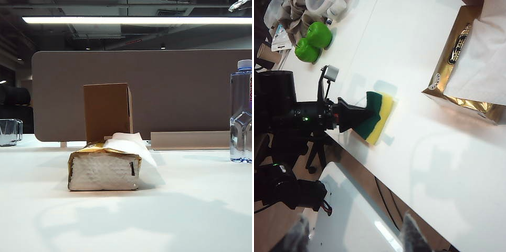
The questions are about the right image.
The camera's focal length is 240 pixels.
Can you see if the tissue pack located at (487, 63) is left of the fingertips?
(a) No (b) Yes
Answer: (a) No
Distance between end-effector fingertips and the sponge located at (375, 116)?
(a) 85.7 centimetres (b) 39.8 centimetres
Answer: (b) 39.8 centimetres
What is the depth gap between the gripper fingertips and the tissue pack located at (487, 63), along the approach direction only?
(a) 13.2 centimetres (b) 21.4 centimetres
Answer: (b) 21.4 centimetres
